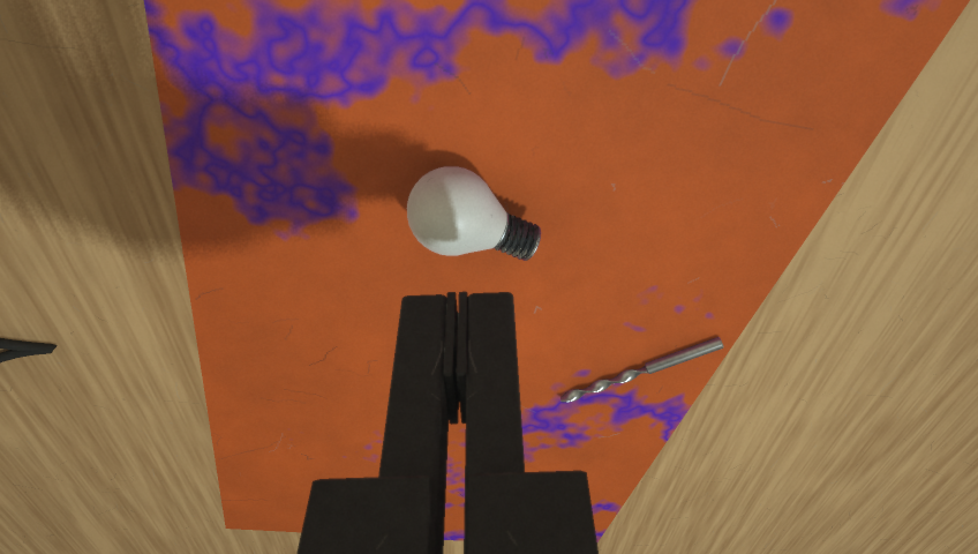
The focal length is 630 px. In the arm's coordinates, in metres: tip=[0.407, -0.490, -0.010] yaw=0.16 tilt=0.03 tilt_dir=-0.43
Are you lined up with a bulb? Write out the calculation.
Bulb: at (466, 217)
Spot straight below the gripper: (458, 210)
Offset right in the picture ≈ 0.003 m
Offset up in the picture ≈ -0.002 m
Picture right, in the arm's axes = (cos(yaw), sin(yaw)) = (cos(0.16), sin(0.16)) = (0.987, 0.159)
Picture up, in the arm's axes = (-sin(yaw), cos(yaw)) = (-0.159, 0.987)
Move = offset right * picture right + offset up * picture up = 0.003 * (0.987, 0.159) + (-0.002) * (-0.159, 0.987) = (0.003, -0.001) m
Goal = tip + move = (0.407, -0.490) + (0.003, -0.001) = (0.410, -0.491) m
Distance to move = sqrt(0.003^2 + (-0.001)^2) = 0.003 m
Lined up (within 0.02 m)? 0.003 < 0.02, so yes
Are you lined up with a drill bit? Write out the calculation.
Drill bit: at (648, 368)
Spot straight below the gripper: (458, 210)
Offset right in the picture ≈ 0.080 m
Offset up in the picture ≈ -0.111 m
Picture right, in the arm's axes = (cos(yaw), sin(yaw)) = (cos(0.16), sin(0.16)) = (0.987, 0.159)
Picture up, in the arm's axes = (-sin(yaw), cos(yaw)) = (-0.159, 0.987)
Move = offset right * picture right + offset up * picture up = 0.080 * (0.987, 0.159) + (-0.111) * (-0.159, 0.987) = (0.097, -0.097) m
Goal = tip + move = (0.407, -0.490) + (0.097, -0.097) = (0.504, -0.587) m
Distance to move = sqrt(0.097^2 + (-0.097)^2) = 0.137 m
Lined up (within 0.02 m)? 0.137 >= 0.02, so no
